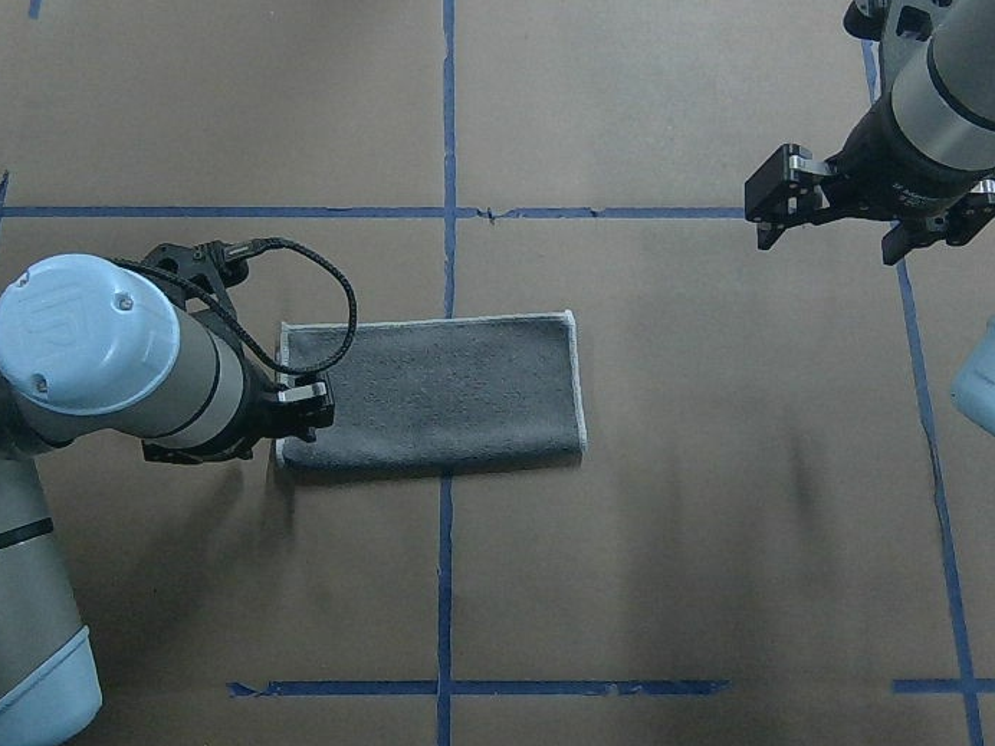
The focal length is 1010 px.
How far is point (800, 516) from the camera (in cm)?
80.2
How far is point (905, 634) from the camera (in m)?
0.772
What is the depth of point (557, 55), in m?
0.959
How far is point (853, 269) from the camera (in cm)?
88.5
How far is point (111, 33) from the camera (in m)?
0.963
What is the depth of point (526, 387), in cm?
83.3
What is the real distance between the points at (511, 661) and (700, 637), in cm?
14.7
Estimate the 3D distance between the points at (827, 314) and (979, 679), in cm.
30.7
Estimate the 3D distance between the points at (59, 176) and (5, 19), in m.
0.194
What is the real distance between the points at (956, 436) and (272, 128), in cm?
65.3
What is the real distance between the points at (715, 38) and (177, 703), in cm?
75.6
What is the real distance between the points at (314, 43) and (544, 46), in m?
0.220
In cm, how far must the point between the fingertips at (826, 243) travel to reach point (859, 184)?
12.2
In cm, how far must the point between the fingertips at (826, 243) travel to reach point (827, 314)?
15.9
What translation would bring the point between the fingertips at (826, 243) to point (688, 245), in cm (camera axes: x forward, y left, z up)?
16.8, 6.3, 1.4
